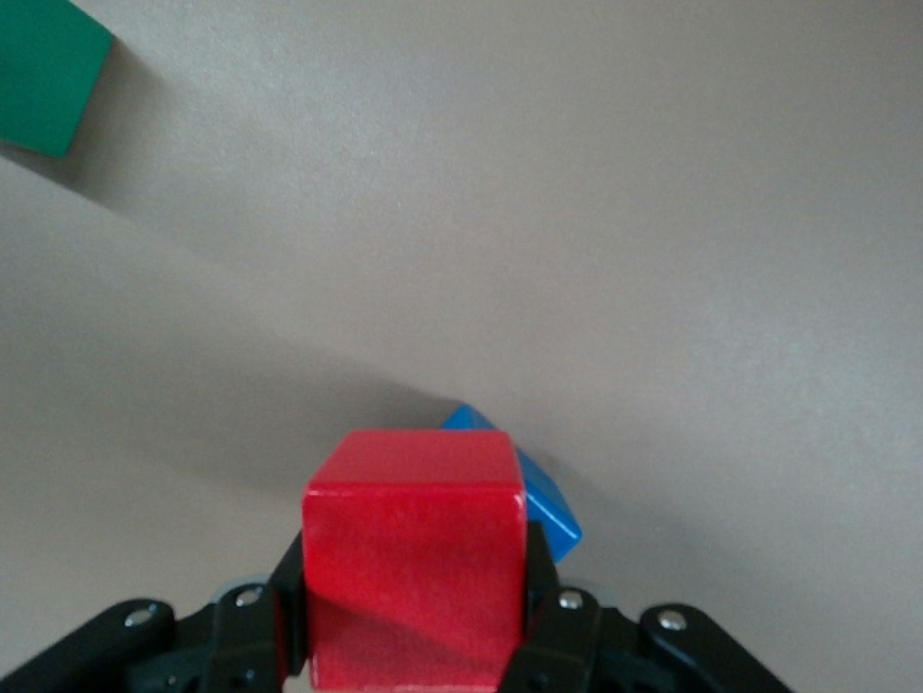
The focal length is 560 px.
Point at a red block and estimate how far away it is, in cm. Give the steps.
Position in the image: (414, 513)
Edge pixels: (305, 560), (524, 560)
Span in pixels = 524 − 305 = 219 px
Actual span ≈ 4.9 cm
Depth = focal length × actual span / span in pixels = 560 × 4.9 / 219 = 12.5 cm
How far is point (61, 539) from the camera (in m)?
0.22
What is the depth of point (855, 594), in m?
0.23
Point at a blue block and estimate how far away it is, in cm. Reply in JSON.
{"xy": [545, 506], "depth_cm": 17.4}
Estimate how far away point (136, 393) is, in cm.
21.3
